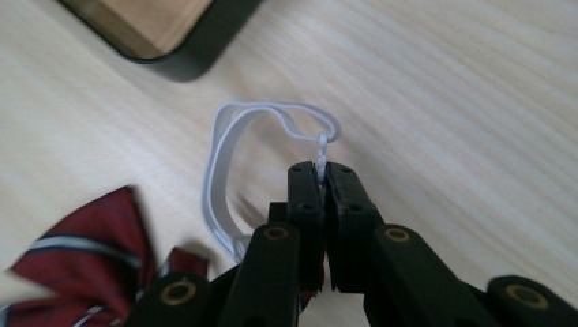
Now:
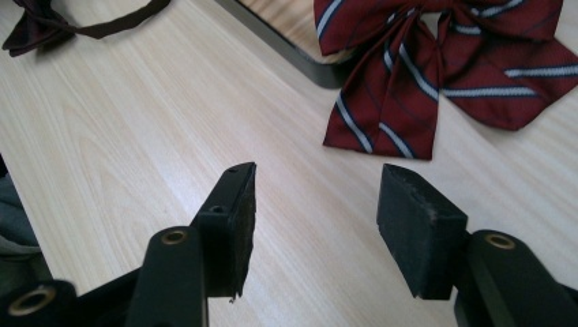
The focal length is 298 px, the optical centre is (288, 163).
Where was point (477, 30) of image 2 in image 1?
out of view
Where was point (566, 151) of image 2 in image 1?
[471, 151]
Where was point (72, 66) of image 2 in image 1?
out of view
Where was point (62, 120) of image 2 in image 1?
out of view
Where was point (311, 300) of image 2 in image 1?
out of view
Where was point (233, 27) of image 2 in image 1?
out of view
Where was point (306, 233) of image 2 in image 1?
hidden
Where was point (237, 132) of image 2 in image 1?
[63, 157]
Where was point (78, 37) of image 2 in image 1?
out of view
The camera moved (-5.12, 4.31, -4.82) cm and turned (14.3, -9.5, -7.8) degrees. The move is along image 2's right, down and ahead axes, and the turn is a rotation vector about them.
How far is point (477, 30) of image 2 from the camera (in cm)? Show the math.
Match in image 1: out of view, so can't triangulate
Estimated depth ≈ 16.3 cm
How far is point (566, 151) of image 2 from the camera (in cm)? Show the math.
Match in image 1: (471, 151)
Lens distortion: small
Without the rotation = (471, 151) rotated by (-14.3, 9.5, 7.8) degrees = (550, 263)
Parallax in y = 263 - 151 = 112 px
Pixels from centre = 263 - 163 = 100 px
Depth = (focal length · move down - pixels from centre · move ahead) / parallax = (298 · 4.31 - 100 · (-4.82)) / 112 = (1284.38 - (-482)) / 112 = 1766.38 / 112 = 15.8 cm
